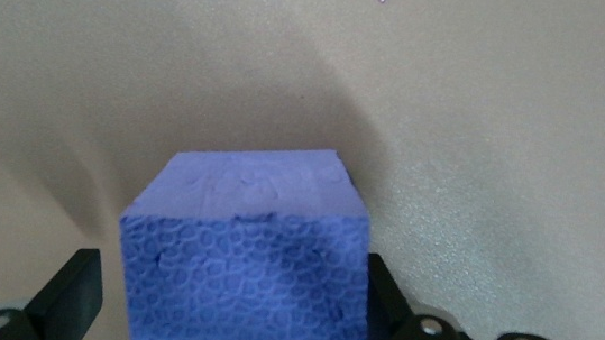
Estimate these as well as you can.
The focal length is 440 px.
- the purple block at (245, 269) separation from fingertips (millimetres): 67
